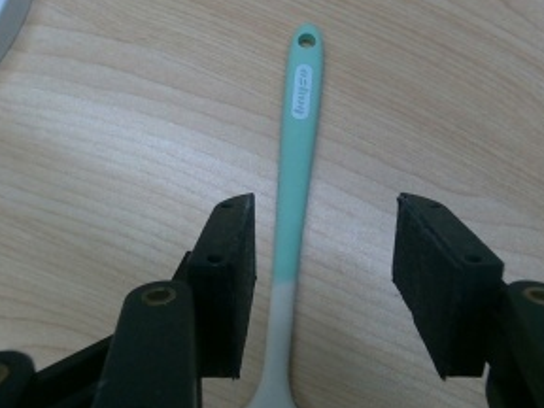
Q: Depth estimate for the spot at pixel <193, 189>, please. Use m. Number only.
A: 0.167
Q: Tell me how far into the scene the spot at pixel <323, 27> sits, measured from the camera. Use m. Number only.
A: 0.180
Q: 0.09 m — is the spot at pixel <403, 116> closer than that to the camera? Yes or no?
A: No
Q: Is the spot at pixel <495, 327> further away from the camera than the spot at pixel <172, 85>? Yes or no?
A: No
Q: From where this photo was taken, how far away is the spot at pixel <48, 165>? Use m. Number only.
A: 0.172
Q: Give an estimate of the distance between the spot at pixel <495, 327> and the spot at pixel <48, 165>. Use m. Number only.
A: 0.170
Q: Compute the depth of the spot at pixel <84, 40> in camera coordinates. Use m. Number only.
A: 0.184
